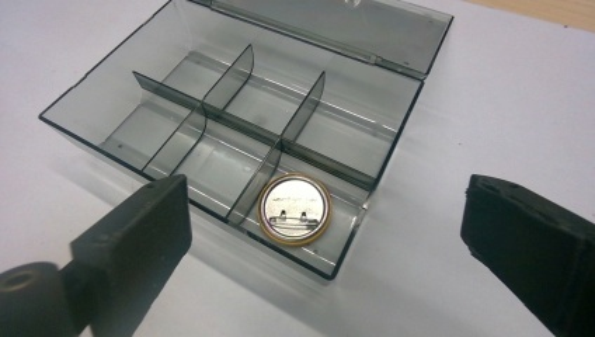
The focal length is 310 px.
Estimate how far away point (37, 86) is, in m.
0.240
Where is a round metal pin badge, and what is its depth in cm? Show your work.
Location: (293, 200)
Endpoints: (258, 209), (330, 209)
Span in the image = 330 - 258 = 72 px
Real span ≈ 4.2 cm
Depth = focal length * real span / span in the image = 310 * 4.2 / 72 = 18.1 cm
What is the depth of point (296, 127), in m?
0.195
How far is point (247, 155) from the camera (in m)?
0.201
